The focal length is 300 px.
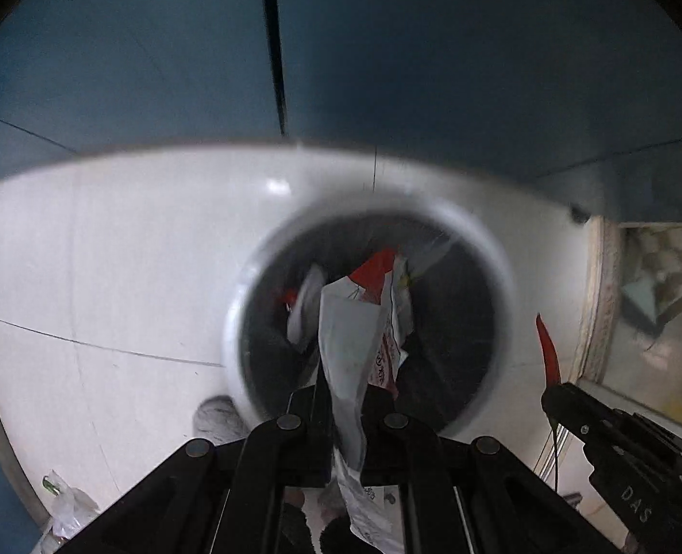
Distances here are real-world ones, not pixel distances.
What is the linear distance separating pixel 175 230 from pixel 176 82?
1.002 ft

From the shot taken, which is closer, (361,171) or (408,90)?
(408,90)

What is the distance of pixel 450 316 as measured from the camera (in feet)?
1.02

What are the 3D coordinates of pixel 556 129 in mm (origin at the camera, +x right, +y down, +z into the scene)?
(209, -145, 203)

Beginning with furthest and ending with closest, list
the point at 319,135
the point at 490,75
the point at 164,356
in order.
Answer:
the point at 164,356, the point at 319,135, the point at 490,75

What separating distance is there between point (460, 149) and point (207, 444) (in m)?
0.39

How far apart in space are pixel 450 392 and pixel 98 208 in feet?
2.15

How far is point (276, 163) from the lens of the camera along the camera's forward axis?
460 millimetres

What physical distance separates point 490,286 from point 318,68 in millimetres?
236

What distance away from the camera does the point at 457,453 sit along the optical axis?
0.214ft

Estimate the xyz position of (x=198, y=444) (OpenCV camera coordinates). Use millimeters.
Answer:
(-38, 44, 62)

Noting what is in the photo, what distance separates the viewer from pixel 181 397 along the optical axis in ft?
1.53

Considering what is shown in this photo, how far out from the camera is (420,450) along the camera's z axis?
6.3 centimetres

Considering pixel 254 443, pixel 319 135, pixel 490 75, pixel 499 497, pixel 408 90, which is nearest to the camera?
pixel 499 497

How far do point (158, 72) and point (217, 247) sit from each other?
0.32 meters

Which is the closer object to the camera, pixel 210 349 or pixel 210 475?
pixel 210 475

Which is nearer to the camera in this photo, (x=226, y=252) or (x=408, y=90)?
(x=408, y=90)

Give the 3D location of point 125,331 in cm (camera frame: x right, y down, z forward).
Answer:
(-41.0, 10.0, 44.5)

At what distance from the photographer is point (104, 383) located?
44.3 centimetres

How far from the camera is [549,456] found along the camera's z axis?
61.4 centimetres

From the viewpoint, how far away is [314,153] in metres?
0.47

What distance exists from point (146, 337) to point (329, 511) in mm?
483

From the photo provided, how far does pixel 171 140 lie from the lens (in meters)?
0.35
